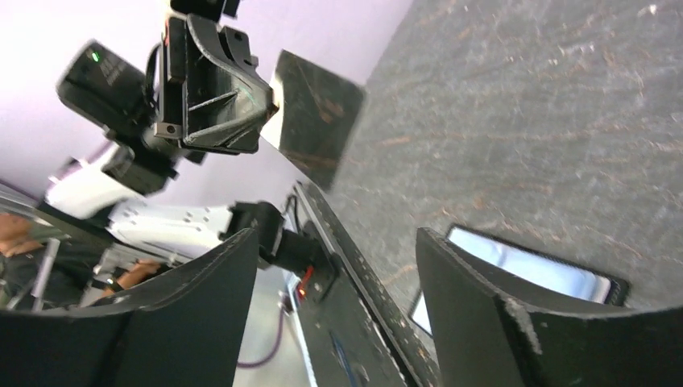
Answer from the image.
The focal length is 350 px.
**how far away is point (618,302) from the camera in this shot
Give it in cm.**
20.4

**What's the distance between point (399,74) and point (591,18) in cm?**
33.2

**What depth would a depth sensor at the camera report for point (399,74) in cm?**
61.4

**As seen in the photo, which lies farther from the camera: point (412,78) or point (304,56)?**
point (304,56)

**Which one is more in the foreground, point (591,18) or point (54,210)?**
point (591,18)

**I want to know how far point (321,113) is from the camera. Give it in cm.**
18.6

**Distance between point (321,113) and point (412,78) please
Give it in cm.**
42.4

